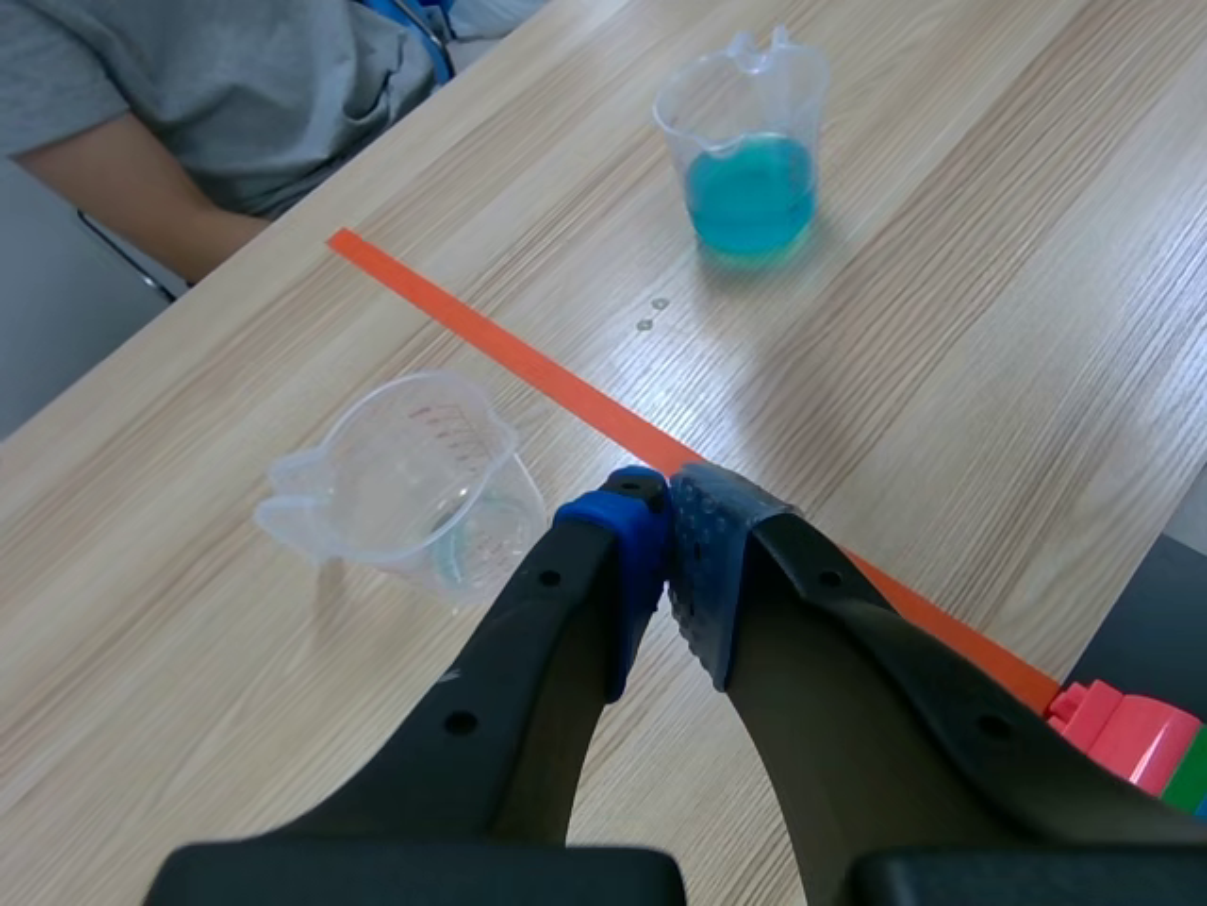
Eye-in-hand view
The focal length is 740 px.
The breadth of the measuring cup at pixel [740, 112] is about 78 mm.
